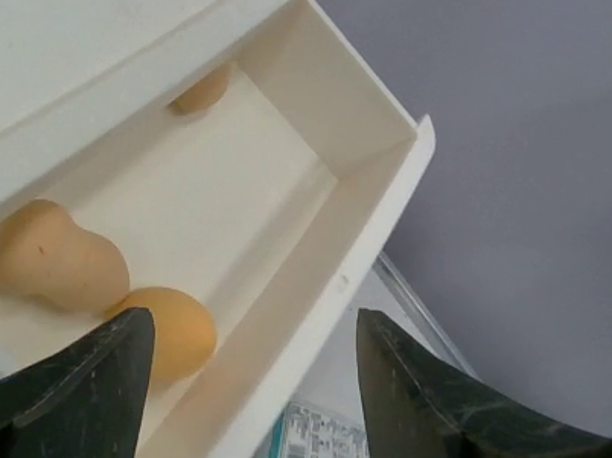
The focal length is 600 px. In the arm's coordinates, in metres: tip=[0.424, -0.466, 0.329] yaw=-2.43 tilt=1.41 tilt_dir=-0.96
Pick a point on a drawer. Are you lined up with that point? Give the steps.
Drawer: at (259, 204)
Spot straight below the gripper: (168, 374)
Error right in the image ≈ 0.073 m
Error up in the image ≈ 0.131 m
Image right, in the arm's axes = (cos(yaw), sin(yaw)) = (cos(-2.43), sin(-2.43)) = (-0.757, -0.653)
Image up, in the arm's axes = (-sin(yaw), cos(yaw)) = (0.653, -0.757)
Move = error right × image right + error up × image up = 0.073 × (-0.757, -0.653) + 0.131 × (0.653, -0.757) = (0.030, -0.147) m
New position = tip + move = (0.424, -0.466) + (0.030, -0.147) = (0.454, -0.613) m
Length of the move = √(0.030² + (-0.147)²) = 0.150 m
Lined up (within 0.02 m)? 0.150 ≥ 0.02, so no
